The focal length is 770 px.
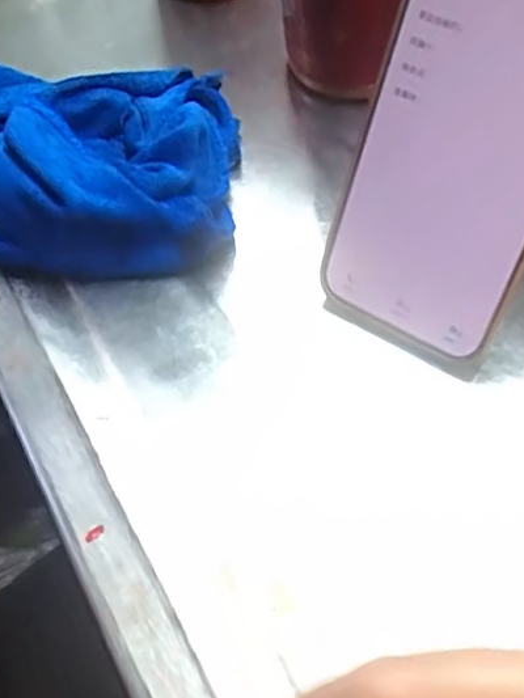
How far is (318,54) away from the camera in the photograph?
0.372 meters

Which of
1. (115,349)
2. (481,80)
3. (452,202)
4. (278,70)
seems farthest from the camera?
(278,70)

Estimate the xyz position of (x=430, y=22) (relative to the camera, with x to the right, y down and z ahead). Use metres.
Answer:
(0.057, -0.111, 0.255)

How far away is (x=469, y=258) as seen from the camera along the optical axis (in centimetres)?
28.1

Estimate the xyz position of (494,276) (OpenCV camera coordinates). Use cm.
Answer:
(8.5, -2.6, 27.7)

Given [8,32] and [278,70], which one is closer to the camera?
[278,70]

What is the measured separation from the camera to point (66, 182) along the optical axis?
12.36 inches

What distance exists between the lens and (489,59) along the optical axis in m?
0.249

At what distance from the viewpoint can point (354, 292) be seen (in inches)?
12.40

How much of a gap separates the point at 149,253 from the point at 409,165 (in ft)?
0.391

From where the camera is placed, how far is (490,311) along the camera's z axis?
0.283 meters

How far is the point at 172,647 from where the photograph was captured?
9.94 inches

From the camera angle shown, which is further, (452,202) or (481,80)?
(452,202)

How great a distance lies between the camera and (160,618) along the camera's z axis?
256 millimetres

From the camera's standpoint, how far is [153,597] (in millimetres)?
260

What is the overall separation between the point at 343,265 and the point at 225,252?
55 millimetres

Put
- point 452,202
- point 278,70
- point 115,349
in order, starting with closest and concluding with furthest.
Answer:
point 452,202, point 115,349, point 278,70

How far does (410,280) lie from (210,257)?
90 mm

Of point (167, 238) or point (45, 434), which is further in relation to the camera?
point (167, 238)

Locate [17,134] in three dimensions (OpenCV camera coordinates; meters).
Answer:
(-0.104, -0.091, 0.324)

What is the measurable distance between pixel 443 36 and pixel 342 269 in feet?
0.320

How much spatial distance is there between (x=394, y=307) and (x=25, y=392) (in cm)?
15.3

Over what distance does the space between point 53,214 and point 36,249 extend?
0.080 ft
